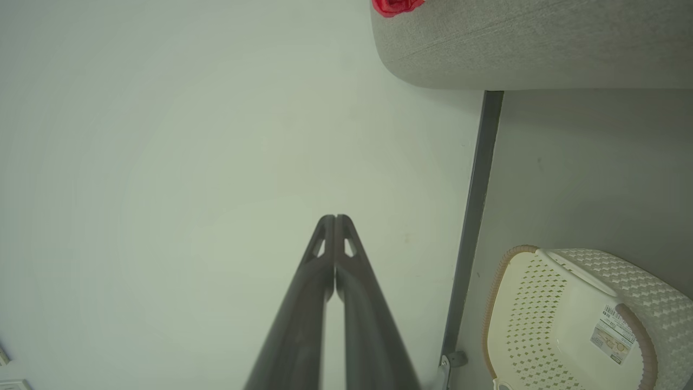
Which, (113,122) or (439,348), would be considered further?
(439,348)

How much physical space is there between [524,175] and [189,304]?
0.850 meters

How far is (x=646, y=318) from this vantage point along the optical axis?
267 mm

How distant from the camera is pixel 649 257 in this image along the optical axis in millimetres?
365

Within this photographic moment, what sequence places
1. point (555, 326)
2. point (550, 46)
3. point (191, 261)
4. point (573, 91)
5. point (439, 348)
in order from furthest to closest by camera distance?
point (439, 348) > point (191, 261) > point (555, 326) > point (573, 91) > point (550, 46)

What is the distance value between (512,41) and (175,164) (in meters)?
0.583

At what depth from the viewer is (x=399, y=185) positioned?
644 millimetres

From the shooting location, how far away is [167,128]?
1.649 feet

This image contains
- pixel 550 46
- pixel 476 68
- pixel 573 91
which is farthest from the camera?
pixel 573 91

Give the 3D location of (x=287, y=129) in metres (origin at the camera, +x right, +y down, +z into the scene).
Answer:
(-0.124, -0.178, 0.545)

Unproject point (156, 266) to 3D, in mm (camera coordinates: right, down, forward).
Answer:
(-447, 116, 613)

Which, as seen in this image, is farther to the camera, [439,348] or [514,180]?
[439,348]

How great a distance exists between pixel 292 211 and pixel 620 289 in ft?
1.852

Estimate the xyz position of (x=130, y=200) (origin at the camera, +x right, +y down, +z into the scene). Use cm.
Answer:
(-45.1, -3.4, 54.1)

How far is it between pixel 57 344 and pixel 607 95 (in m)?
1.273

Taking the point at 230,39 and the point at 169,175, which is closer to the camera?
the point at 230,39

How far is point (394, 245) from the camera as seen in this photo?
28.30 inches

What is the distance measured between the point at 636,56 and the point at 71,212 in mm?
823

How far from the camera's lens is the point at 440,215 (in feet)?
2.306

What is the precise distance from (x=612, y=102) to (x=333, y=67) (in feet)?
1.508

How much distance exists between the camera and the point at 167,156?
0.524 meters

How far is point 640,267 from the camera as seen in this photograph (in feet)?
1.238

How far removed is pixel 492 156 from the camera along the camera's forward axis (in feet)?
2.136
